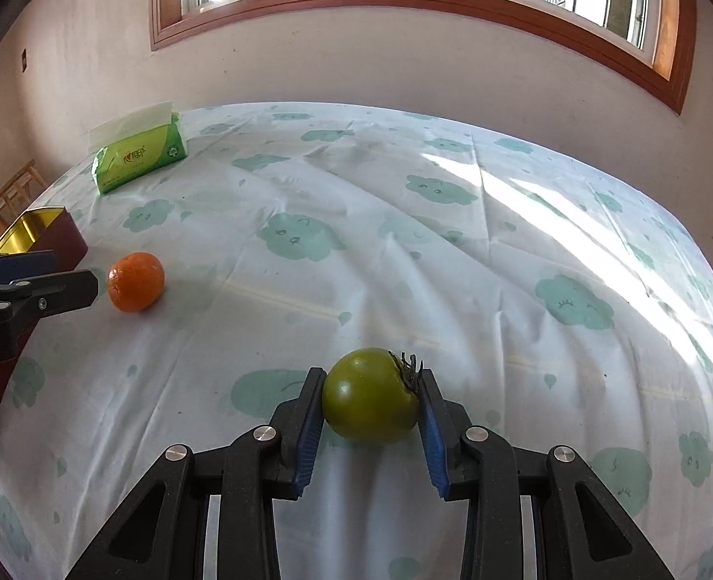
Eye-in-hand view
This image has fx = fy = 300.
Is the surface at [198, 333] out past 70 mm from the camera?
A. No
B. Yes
B
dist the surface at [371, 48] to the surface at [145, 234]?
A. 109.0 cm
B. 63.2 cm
B
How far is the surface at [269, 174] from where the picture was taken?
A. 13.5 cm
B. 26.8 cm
B
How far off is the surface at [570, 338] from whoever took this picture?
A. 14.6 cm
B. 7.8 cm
A
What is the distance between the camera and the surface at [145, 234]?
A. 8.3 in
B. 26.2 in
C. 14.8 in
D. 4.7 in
A
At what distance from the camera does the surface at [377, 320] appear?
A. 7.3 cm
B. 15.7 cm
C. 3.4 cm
B
